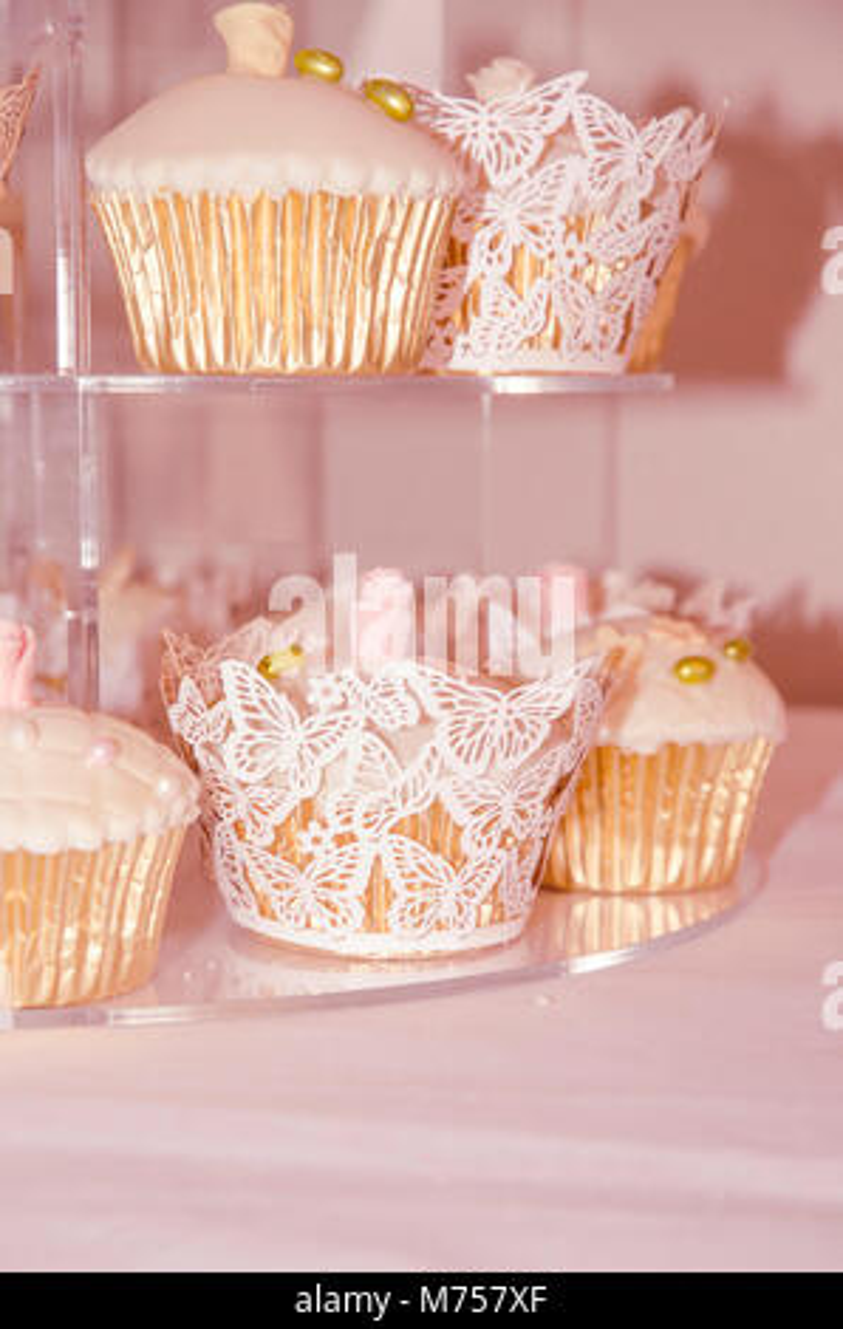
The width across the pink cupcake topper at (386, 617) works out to one centimetre.
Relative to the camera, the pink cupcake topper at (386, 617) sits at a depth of fifty-eight centimetres.
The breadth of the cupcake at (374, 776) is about seven centimetres.
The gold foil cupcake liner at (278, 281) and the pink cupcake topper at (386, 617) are seven centimetres apart.
